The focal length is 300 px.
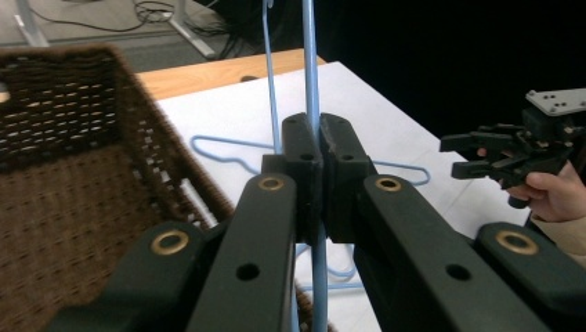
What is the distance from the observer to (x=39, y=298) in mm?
236

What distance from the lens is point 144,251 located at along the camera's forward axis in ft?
0.20

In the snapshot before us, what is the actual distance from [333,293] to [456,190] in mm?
330

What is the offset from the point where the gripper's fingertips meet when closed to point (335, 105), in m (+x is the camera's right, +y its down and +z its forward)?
(0.077, -0.113, 0.477)

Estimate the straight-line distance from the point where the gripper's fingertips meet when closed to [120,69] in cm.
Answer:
26.7

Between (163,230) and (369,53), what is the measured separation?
53.76 inches

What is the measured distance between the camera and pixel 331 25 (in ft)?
4.61

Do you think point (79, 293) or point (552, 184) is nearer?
point (79, 293)

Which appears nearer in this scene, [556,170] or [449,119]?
[556,170]

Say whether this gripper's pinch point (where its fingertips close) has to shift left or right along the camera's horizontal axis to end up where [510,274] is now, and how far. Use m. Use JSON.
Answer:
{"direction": "right", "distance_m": 0.036}

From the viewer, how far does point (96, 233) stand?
0.28m

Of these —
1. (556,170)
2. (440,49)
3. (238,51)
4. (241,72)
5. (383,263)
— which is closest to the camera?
(383,263)

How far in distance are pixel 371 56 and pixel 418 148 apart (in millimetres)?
839

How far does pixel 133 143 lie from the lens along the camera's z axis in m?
0.32

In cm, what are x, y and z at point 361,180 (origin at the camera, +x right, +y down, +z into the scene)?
(2.0, 0.4, 8.9)

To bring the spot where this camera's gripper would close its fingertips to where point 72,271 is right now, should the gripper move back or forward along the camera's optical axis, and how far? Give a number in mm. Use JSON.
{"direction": "forward", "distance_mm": 148}

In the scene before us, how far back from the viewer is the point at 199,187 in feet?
0.79

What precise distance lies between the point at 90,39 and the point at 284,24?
1009 mm

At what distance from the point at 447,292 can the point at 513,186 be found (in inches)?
15.70

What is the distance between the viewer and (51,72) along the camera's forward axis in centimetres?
27.5

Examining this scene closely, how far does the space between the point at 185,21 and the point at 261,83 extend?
5.584ft

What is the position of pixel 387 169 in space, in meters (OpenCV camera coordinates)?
(0.158, 0.005, 0.500)

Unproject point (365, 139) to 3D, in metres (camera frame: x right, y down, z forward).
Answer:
(0.130, -0.049, 0.539)

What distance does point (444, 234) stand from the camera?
0.203ft

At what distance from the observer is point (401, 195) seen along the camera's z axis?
76mm

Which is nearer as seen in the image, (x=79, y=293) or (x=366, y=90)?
(x=79, y=293)

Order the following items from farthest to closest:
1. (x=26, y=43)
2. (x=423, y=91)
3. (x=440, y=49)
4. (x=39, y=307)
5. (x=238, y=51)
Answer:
(x=238, y=51)
(x=26, y=43)
(x=423, y=91)
(x=440, y=49)
(x=39, y=307)
